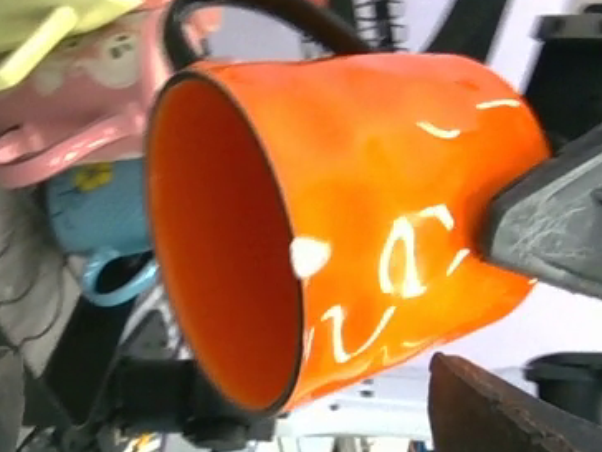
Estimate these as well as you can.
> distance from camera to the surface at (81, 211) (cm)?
47.9
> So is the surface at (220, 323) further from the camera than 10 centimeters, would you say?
Yes
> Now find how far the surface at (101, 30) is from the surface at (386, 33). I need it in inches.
11.7
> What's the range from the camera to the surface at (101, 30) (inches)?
16.1
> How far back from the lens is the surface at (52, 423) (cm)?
41.6
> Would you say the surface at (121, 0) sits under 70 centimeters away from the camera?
Yes
